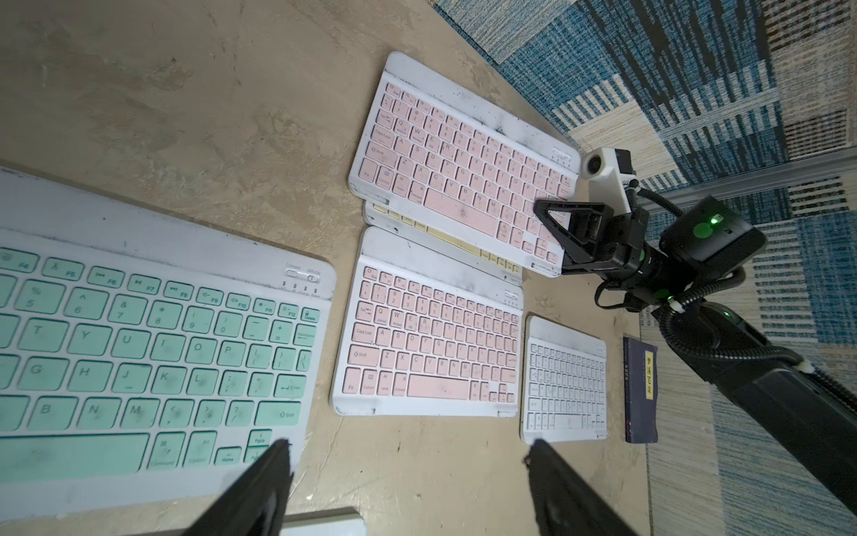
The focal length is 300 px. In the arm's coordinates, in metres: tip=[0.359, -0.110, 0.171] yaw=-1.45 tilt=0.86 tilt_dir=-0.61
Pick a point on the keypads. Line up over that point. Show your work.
Keypads: pixel (426, 333)
Where the gripper would land: (288, 361)
Error right in the image ≈ 0.126 m
Error up in the image ≈ 0.012 m
Image right, in the arm's axes = (cos(yaw), sin(yaw)) = (cos(-1.45), sin(-1.45)) = (0.121, -0.993)
Image up, in the arm's axes = (-sin(yaw), cos(yaw)) = (0.993, 0.121)
Move = error right × image right + error up × image up = 0.126 × (0.121, -0.993) + 0.012 × (0.993, 0.121) = (0.027, -0.124) m
Goal = tip + move = (0.359, -0.110) + (0.027, -0.124) = (0.386, -0.234) m
Length of the move = √(0.027² + (-0.124)²) = 0.127 m
Lined up already (within 0.02 m)? 0.127 ≥ 0.02, so no
